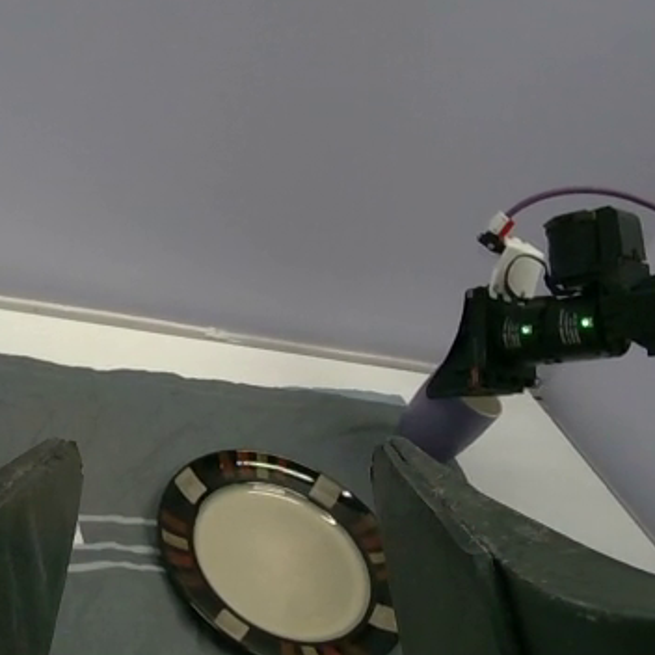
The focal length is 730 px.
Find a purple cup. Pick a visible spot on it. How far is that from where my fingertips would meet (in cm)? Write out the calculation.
Where the fingertips would meet: pixel (226, 446), depth ≈ 14.9 cm
Purple cup: pixel (441, 425), depth ≈ 76.8 cm
Forward = object depth − fingertip depth = 76.8 − 14.9 = 61.9 cm
Right of the fingertips ≈ 20.3 cm
Down from the fingertips ≈ 4.6 cm
Straight-line distance = √(forward² + right² + down²) = √(61.9² + 20.3² + 4.6²) = 65.3 cm
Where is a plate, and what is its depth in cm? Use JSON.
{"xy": [272, 549], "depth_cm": 61.3}
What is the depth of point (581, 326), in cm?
58.9
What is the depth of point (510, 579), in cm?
7.5
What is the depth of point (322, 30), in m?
0.691
